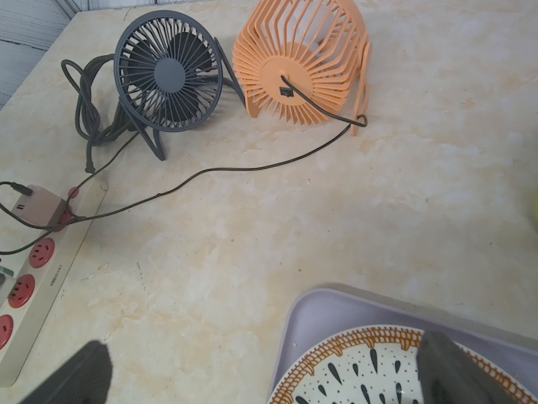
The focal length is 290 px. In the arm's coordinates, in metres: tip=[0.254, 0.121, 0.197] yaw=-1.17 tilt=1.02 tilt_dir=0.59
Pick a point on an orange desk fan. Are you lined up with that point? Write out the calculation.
Orange desk fan: at (300, 54)
Spot straight below the gripper: (312, 356)
Gap right in the picture ≈ 0.021 m (measured in the arm's xy plane; from this camera angle, the point appears left of the landing spot)
Gap up in the picture ≈ 0.250 m
Picture right, in the arm's axes = (cos(yaw), sin(yaw)) = (cos(-1.17), sin(-1.17)) = (0.390, -0.921)
Picture up, in the arm's axes = (-sin(yaw), cos(yaw)) = (0.921, 0.390)
Move = gap right × picture right + gap up × picture up = 0.021 × (0.390, -0.921) + 0.250 × (0.921, 0.390) = (0.238, 0.078) m
Target = tip + move = (0.254, 0.121) + (0.238, 0.078) = (0.492, 0.199) m
Distance to move = √(0.238² + 0.078²) = 0.250 m
Lined up (within 0.02 m)? 0.250 ≥ 0.02, so no
